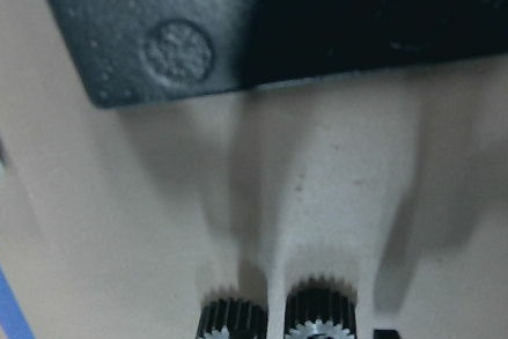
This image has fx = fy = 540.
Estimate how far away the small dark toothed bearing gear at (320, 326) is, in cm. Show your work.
Real size ≈ 2.0 cm
Edges: (285, 326), (355, 326)
Apparent size = 355 - 285 = 70 px
Distance from the camera = focal length · real size / apparent size = 540 · 2.0 / 70 = 15.4 cm
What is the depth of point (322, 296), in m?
0.16
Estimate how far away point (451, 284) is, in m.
0.15
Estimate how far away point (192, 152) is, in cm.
13.2
